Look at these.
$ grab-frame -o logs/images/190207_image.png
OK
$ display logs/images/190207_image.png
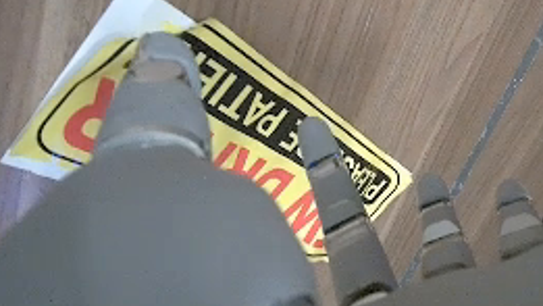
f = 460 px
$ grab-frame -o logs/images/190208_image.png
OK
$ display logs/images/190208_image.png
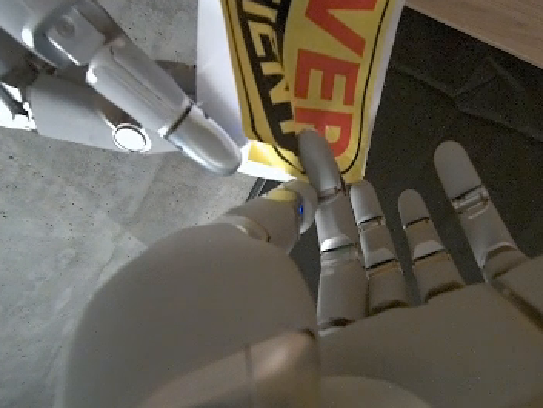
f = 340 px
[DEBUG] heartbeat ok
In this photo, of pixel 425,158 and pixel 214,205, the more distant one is pixel 214,205.
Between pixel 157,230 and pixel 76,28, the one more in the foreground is pixel 76,28.
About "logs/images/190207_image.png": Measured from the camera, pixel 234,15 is 255 millimeters away.
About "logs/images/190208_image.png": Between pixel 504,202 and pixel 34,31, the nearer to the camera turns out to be pixel 34,31.
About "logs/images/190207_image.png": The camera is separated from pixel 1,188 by 261 millimeters.
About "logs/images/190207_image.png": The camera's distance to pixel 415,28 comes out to 309 millimeters.
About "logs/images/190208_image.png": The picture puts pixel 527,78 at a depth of 494 millimeters.
